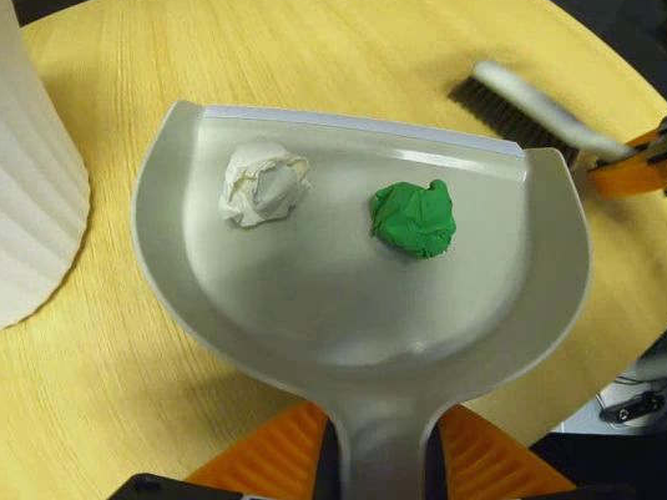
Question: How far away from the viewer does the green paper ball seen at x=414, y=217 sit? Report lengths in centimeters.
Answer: The green paper ball seen at x=414, y=217 sits about 17.1 cm away.

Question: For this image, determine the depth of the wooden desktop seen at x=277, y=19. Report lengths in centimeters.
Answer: About 35.7 cm from the camera.

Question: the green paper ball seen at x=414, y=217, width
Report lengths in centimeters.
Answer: 3.7 cm or so.

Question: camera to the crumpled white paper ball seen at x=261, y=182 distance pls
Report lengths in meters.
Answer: 0.165 m or so.

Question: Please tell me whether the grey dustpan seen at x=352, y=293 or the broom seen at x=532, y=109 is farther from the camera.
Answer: The broom is the more distant one.

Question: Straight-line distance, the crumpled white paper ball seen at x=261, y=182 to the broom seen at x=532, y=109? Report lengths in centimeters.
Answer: Looks like 22.5 cm.

